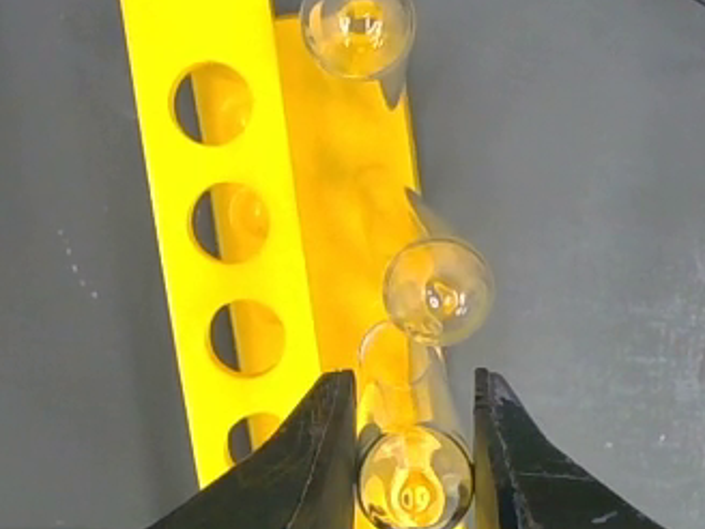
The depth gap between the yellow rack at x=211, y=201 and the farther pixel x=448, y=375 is 8.1 cm.
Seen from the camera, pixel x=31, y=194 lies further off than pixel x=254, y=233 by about 8.8 cm.
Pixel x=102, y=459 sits 32.8 cm from the camera.
